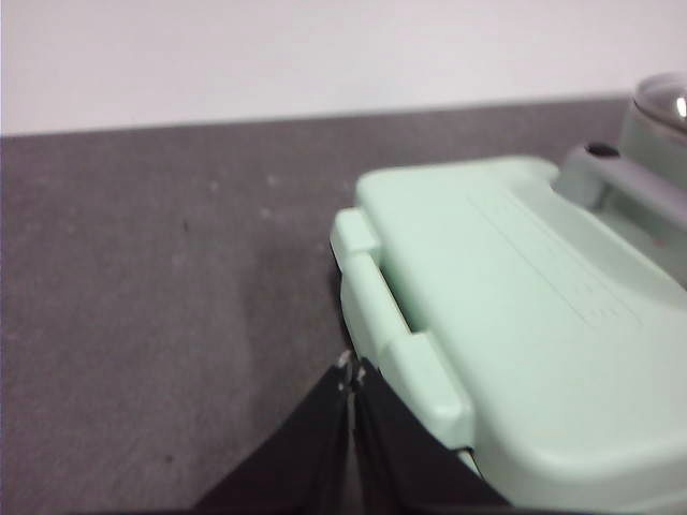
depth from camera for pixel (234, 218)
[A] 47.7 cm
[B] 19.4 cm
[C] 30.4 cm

[A] 47.7 cm

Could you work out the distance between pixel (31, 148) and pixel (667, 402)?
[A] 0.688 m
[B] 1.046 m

[A] 0.688 m

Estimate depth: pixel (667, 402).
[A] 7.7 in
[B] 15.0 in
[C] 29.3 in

[A] 7.7 in

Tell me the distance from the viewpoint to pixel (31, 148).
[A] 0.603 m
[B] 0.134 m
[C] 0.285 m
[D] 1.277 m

[A] 0.603 m

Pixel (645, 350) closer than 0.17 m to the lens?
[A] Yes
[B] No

[B] No

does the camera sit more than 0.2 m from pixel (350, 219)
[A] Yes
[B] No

[A] Yes

